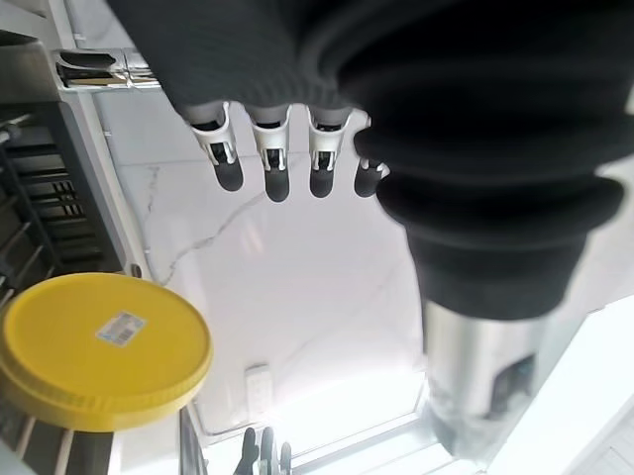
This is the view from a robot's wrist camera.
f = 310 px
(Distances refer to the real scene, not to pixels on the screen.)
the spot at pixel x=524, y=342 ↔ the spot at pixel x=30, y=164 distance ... 47.6 centimetres
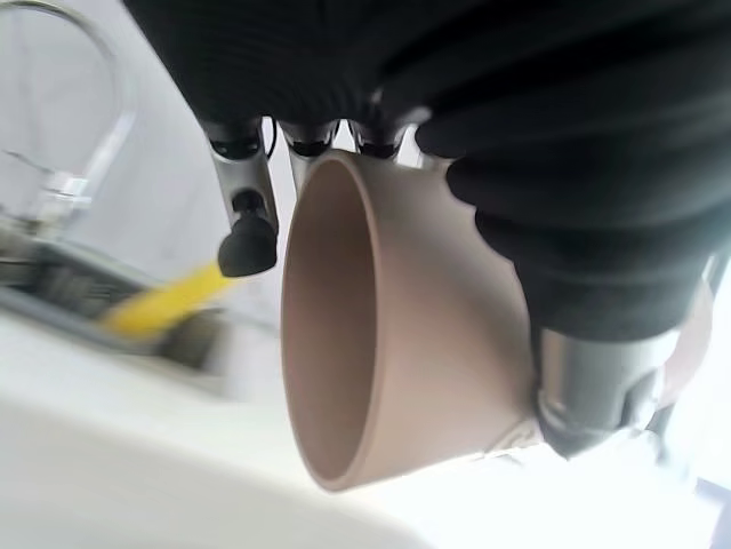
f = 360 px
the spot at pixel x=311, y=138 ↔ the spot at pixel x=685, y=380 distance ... 14.6 centimetres
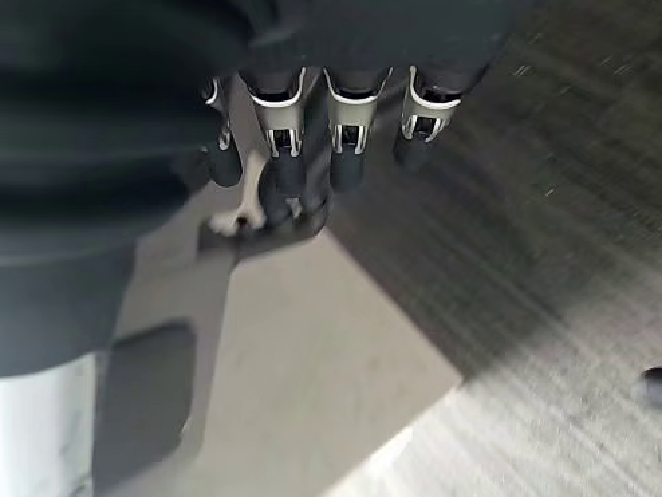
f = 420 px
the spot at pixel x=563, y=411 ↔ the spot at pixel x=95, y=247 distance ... 88.8 centimetres
